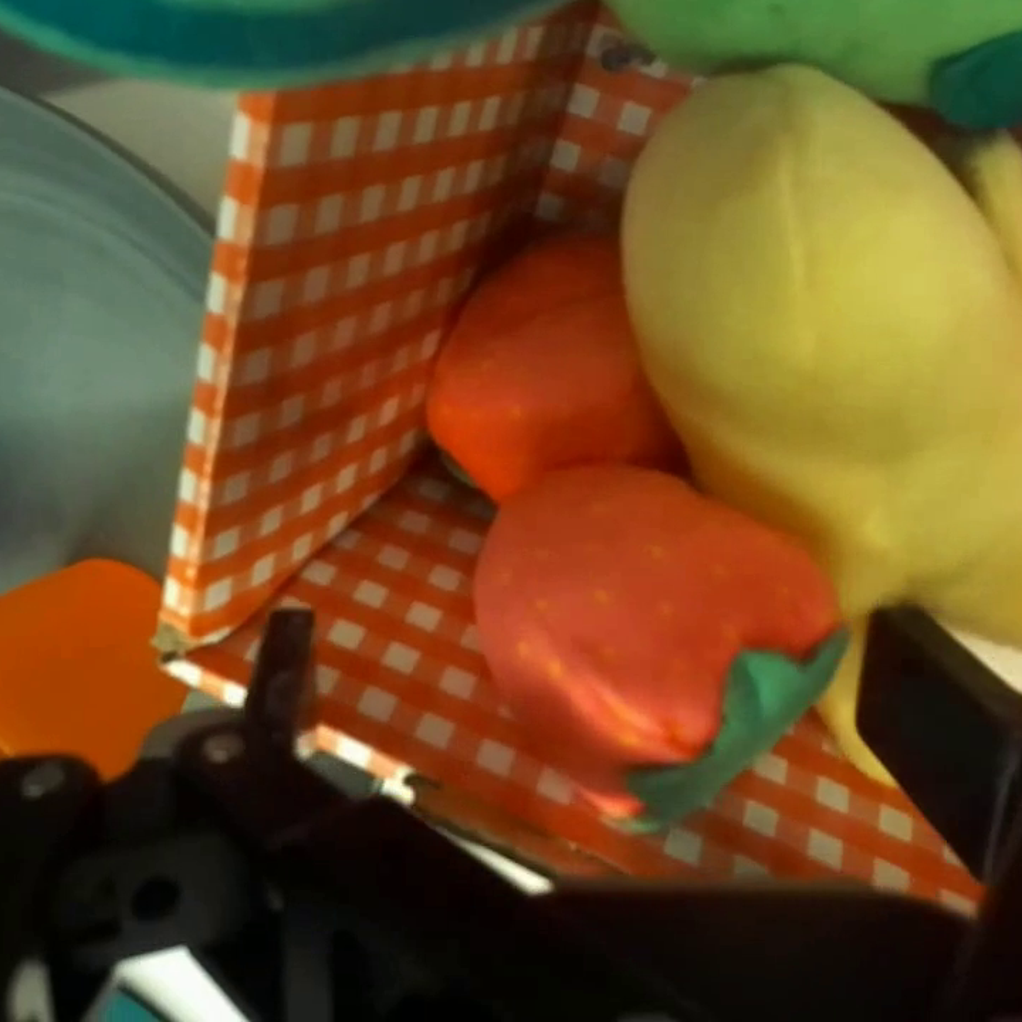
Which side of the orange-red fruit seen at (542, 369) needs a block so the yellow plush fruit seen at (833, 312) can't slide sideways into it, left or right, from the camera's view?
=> right
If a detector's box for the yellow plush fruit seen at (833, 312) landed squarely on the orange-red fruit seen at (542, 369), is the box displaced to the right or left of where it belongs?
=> left
